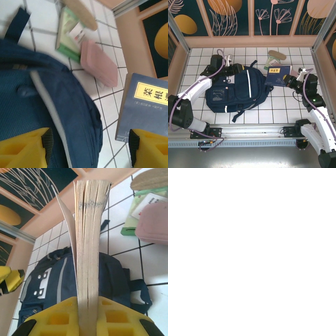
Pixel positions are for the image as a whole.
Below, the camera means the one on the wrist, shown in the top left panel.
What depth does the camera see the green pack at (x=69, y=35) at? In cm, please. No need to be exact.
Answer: 38cm
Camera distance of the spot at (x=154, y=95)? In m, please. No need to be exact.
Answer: 0.26m
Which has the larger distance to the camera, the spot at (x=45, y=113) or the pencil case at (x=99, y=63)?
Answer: The pencil case at (x=99, y=63)
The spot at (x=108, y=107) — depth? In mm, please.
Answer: 491mm
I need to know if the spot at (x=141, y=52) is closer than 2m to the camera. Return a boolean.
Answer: True
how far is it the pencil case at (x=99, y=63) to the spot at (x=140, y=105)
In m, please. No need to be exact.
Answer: 0.19m
